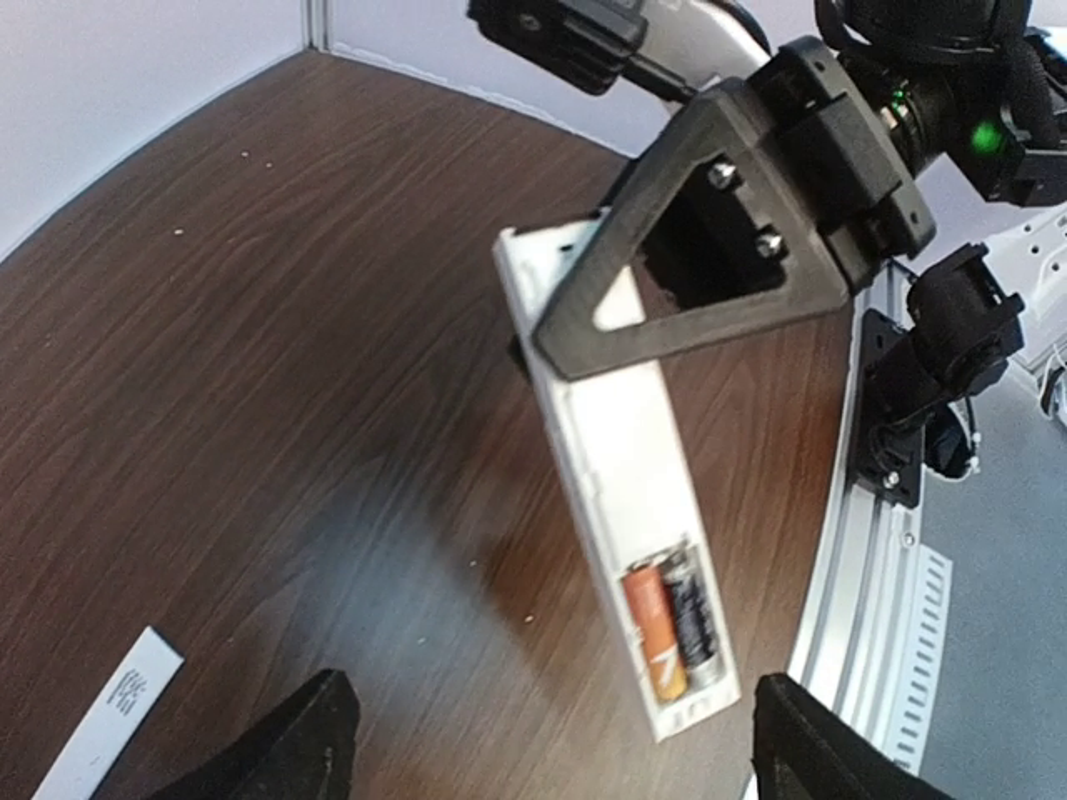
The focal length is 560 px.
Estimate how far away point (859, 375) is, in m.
0.42
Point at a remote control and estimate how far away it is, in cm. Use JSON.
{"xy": [626, 484], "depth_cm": 14.0}
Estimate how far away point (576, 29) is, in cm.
13.5
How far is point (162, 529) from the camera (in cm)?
26.5
